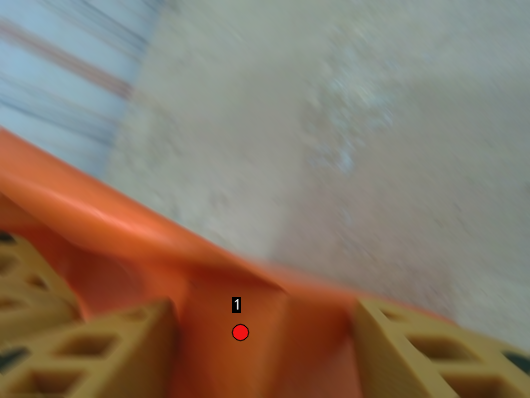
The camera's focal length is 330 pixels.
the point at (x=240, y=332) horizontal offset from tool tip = left 6 mm
